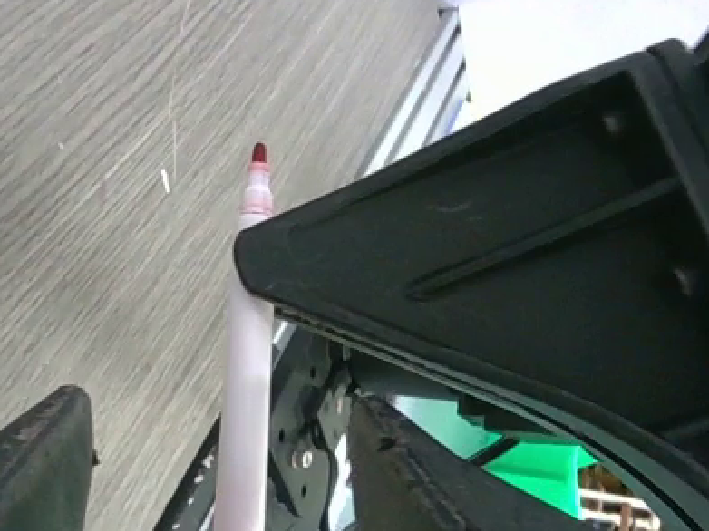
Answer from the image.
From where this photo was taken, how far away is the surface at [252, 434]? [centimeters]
Approximately 15.0 cm.
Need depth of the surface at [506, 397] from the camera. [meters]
0.152 m.
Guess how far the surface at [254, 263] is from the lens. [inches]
It's roughly 6.1 in from the lens.
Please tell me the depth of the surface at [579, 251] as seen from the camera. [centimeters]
The camera is 14.7 cm from the surface at [579, 251].
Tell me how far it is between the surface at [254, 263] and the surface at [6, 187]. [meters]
That's roughly 0.094 m.
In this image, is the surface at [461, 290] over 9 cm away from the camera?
yep
